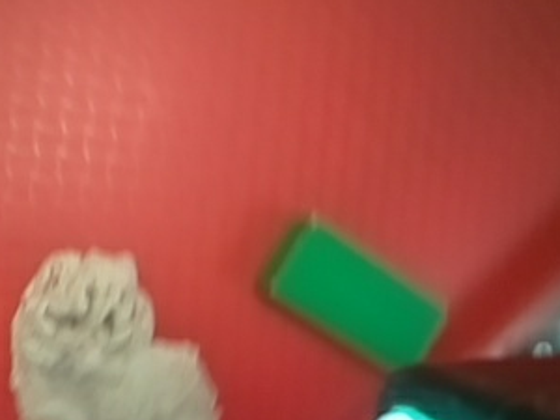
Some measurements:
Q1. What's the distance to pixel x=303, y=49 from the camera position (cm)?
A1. 23.0 centimetres

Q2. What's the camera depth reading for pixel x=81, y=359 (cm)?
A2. 16.7 centimetres

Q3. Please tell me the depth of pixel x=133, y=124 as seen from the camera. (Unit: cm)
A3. 20.9 centimetres

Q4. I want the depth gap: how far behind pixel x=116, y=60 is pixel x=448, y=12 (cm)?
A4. 4.2 centimetres

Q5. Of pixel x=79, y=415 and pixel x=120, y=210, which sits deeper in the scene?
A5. Pixel x=120, y=210

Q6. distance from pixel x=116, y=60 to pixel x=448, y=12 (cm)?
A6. 12.8 centimetres

